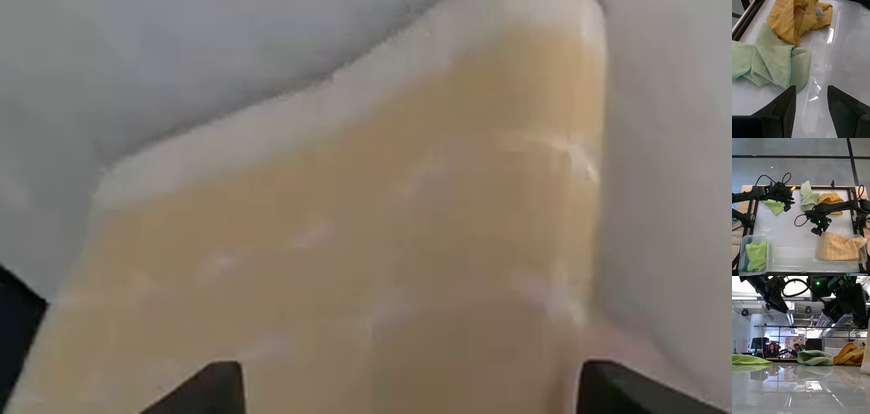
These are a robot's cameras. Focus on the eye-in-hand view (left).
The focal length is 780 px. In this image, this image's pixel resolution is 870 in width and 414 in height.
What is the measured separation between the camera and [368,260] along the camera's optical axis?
0.169 meters

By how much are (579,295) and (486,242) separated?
0.021 m

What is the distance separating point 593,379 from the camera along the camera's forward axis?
3.95 inches

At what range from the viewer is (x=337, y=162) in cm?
19.7

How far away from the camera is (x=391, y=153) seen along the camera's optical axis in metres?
0.182

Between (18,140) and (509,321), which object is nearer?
(509,321)

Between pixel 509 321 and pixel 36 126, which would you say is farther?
pixel 36 126

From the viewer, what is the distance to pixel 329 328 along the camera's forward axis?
0.165 metres

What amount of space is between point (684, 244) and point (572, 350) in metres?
0.104

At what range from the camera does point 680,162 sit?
202 mm

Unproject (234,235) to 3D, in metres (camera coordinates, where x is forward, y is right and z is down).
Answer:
(0.211, -0.036, 0.008)

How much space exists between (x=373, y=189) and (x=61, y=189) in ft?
0.554

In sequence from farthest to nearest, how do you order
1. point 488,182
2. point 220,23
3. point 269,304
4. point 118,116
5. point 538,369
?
1. point 118,116
2. point 220,23
3. point 269,304
4. point 488,182
5. point 538,369

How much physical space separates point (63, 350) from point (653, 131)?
178 millimetres

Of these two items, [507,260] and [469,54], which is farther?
[469,54]

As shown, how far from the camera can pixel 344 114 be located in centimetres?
20.5

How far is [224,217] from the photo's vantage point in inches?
8.54

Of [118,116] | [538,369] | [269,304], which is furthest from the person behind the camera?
[118,116]

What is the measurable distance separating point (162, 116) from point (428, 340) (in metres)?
0.144

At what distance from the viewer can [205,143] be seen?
241 millimetres

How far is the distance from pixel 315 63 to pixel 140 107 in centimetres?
7.0

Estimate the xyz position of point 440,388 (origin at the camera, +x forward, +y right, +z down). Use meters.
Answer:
(0.138, 0.013, 0.033)

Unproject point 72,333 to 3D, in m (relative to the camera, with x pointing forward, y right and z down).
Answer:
(0.231, -0.089, 0.038)
